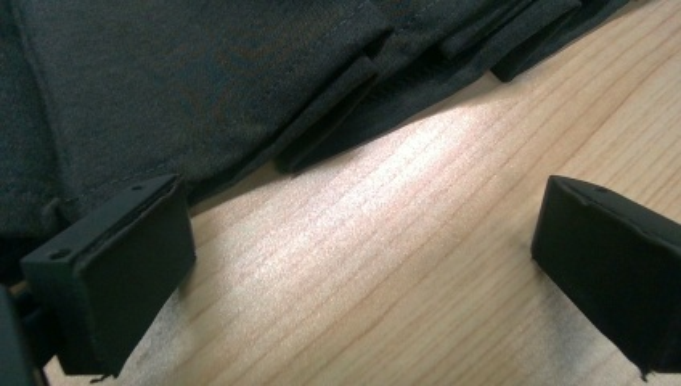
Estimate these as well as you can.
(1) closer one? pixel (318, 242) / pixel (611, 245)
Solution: pixel (611, 245)
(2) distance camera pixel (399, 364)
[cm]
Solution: 10 cm
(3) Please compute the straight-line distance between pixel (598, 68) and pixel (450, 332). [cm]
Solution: 11 cm
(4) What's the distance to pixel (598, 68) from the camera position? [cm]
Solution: 13 cm
